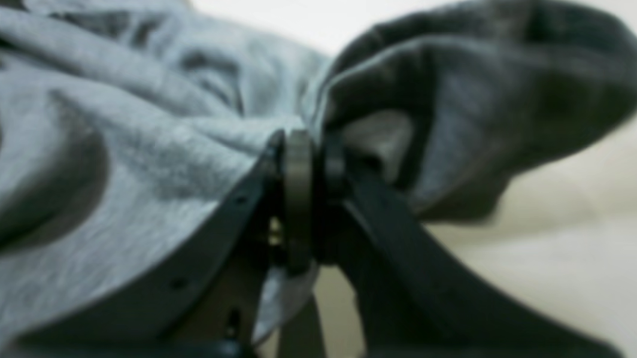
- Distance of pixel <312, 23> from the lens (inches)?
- Around 6.8 inches
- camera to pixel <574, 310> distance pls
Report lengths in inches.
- Around 4.7 inches
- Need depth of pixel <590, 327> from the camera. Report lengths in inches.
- Around 4.6 inches
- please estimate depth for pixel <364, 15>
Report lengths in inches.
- Around 6.5 inches
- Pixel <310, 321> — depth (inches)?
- Around 5.4 inches
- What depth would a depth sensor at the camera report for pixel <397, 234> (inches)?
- Around 2.8 inches
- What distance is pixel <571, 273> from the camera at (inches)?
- Around 4.8 inches
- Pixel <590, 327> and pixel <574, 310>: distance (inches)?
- Around 0.3 inches
